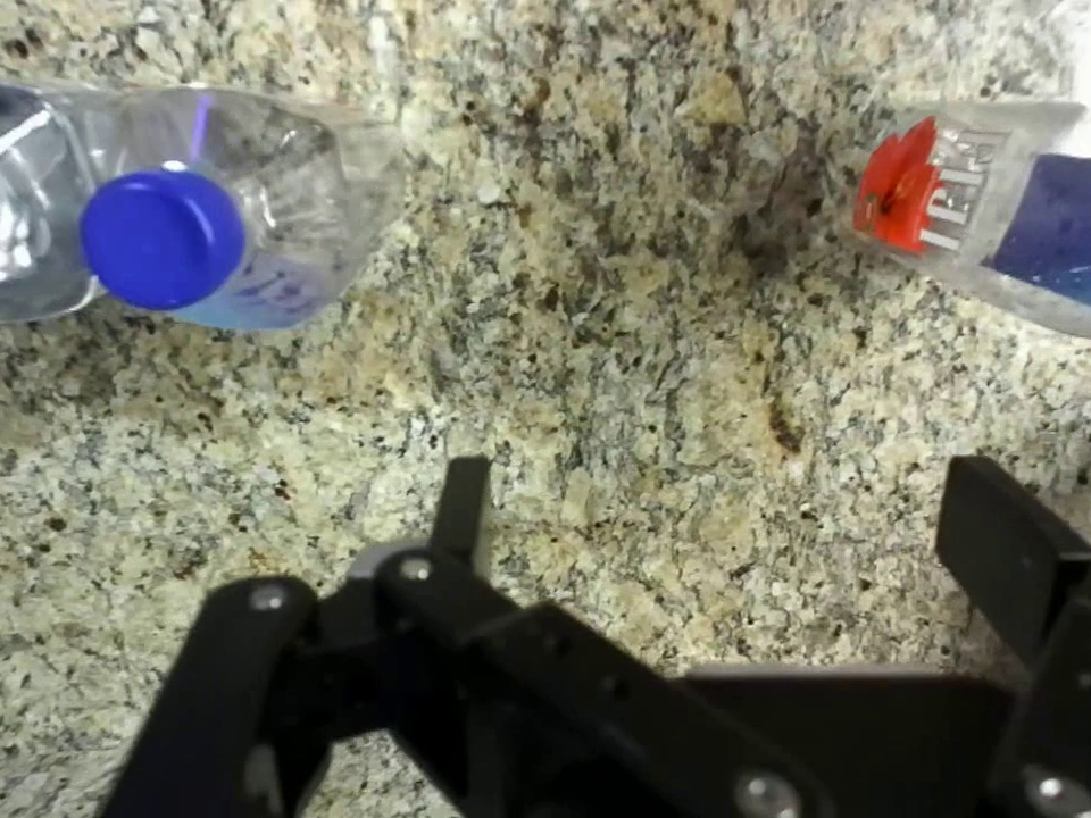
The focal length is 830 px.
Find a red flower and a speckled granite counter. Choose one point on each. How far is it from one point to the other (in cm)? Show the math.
Red flower: pixel (900, 189), depth ≈ 30.4 cm
Speckled granite counter: pixel (607, 375), depth ≈ 38.4 cm
Offset across the image ≈ 12.2 cm
Depth offset = 38.4 − 30.4 = 8.0 cm
Total distance = √(offset across the image² + depth offset²) = √(12.2² + 8.0²) = 14.6 cm
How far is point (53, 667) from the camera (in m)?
0.420
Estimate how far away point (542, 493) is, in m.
0.402
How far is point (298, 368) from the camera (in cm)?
37.4
